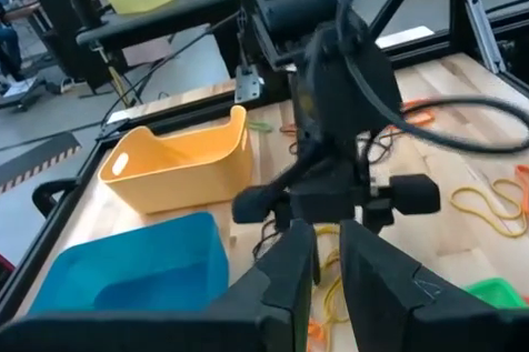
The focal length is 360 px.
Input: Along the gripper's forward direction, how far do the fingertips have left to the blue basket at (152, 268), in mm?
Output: Approximately 263 mm.
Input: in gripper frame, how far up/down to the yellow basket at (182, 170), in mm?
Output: It's 96 mm down.
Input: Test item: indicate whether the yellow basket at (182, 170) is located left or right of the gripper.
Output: Should be left.
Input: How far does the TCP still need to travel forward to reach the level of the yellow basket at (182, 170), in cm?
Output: 32.7 cm more.
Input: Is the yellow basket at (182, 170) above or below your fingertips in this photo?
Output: In the photo, the yellow basket at (182, 170) is above the fingertips.
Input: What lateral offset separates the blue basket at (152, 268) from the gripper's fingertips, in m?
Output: That's 0.177 m left.
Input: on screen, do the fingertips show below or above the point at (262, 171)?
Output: In the image, the fingertips are below the point at (262, 171).
